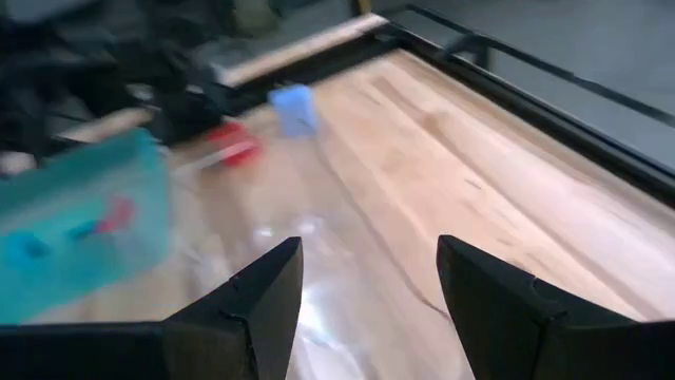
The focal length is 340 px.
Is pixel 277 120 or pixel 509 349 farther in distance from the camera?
pixel 277 120

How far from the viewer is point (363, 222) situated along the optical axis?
1.110 ft

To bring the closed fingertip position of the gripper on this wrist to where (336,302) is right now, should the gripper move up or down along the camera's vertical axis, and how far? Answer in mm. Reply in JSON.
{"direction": "down", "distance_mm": 75}

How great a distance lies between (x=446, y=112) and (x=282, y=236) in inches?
10.21

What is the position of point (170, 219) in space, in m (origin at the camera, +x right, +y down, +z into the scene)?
(-0.205, 0.034, 0.402)

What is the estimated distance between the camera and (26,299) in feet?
1.07

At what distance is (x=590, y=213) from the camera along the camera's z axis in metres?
0.29

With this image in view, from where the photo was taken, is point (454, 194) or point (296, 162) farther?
point (296, 162)

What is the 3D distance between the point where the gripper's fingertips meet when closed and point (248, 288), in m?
0.05

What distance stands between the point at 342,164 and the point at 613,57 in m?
2.36

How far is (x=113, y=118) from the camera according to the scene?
24.68 inches

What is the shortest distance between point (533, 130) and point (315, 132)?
0.26 metres

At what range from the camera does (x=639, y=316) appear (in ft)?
0.75

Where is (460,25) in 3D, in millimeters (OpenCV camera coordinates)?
(963, -1365, 2833)

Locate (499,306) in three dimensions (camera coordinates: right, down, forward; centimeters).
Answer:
(3.3, 2.5, 7.3)

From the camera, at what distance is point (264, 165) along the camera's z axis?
0.44 m

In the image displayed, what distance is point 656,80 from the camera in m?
1.78

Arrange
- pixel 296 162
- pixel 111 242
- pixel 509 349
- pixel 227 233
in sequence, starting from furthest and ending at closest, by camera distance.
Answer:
1. pixel 296 162
2. pixel 227 233
3. pixel 111 242
4. pixel 509 349

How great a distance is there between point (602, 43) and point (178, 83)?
259.4cm

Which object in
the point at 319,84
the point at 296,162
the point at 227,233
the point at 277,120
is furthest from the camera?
the point at 319,84

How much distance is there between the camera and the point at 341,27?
2.307 ft

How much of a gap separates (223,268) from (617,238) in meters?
0.35

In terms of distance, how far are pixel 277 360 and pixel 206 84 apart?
51.0cm

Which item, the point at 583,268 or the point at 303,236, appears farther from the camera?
the point at 303,236

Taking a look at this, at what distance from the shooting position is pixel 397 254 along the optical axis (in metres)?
0.30

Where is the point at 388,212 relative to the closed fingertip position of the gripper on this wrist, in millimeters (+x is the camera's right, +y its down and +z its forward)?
(33, 4, 231)

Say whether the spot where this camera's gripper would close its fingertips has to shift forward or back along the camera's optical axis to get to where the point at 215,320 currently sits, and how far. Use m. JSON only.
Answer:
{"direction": "back", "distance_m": 0.051}
